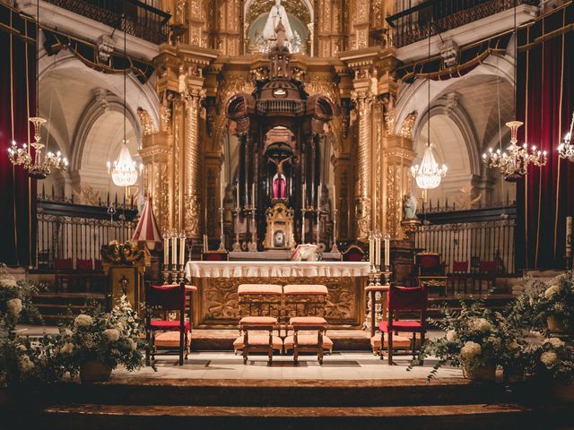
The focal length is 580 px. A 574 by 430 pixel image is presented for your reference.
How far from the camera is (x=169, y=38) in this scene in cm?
1235

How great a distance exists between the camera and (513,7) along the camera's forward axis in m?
10.4

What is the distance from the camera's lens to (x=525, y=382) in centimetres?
527

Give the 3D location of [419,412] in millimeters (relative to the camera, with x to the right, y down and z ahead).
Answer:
(1104, 1651, 4859)

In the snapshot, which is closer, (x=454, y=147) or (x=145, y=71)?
(x=145, y=71)

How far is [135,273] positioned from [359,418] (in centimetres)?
324

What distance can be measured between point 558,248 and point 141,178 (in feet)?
31.2

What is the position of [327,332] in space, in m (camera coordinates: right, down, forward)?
(0.51, 1.47, 7.27)

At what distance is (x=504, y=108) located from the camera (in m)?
15.3

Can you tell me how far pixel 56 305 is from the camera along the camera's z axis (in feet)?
31.4

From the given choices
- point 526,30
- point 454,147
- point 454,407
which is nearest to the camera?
point 454,407

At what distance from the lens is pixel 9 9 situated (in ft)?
31.2

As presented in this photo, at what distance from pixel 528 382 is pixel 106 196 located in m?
13.9

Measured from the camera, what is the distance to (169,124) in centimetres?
1221

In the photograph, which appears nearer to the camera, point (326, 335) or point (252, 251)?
point (326, 335)

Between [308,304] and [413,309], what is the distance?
5.48 ft

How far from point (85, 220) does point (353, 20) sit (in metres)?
7.78

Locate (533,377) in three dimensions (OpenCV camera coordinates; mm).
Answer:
(2237, 1479, 5289)

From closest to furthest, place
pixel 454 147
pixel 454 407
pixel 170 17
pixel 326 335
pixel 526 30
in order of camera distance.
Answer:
1. pixel 454 407
2. pixel 326 335
3. pixel 526 30
4. pixel 170 17
5. pixel 454 147

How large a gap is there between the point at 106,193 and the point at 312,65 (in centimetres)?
754

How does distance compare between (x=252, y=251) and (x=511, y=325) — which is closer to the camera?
(x=511, y=325)

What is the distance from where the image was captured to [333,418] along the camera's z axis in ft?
15.6

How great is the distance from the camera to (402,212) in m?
12.3
